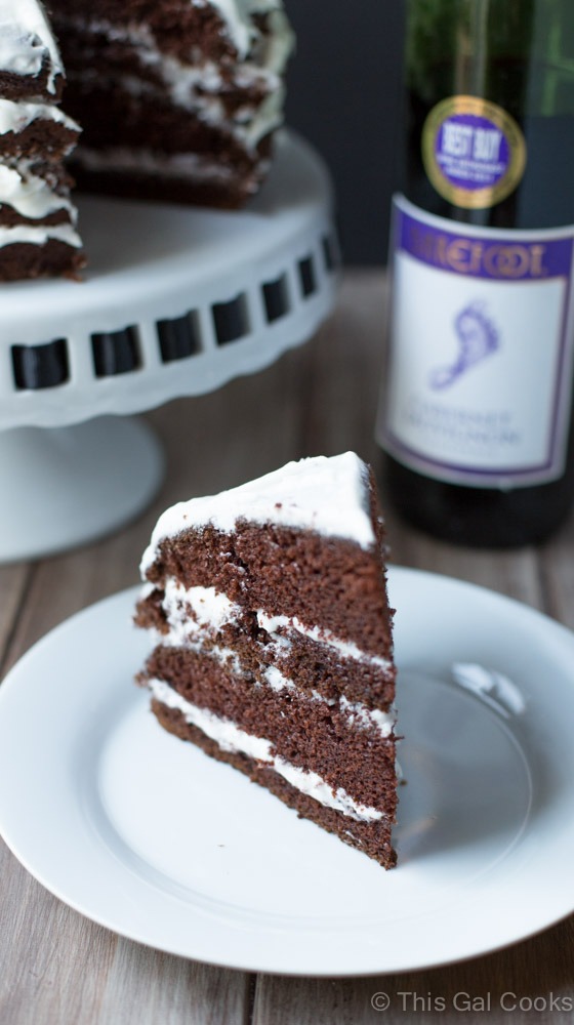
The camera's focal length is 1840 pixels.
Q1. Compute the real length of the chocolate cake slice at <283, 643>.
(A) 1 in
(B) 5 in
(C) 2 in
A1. B

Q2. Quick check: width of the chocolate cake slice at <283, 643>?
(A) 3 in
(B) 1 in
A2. A

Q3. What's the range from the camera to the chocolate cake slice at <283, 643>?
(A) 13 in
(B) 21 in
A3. B

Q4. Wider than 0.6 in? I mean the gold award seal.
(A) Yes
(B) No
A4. A

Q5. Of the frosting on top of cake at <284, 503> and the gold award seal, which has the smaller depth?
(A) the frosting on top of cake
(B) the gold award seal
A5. A

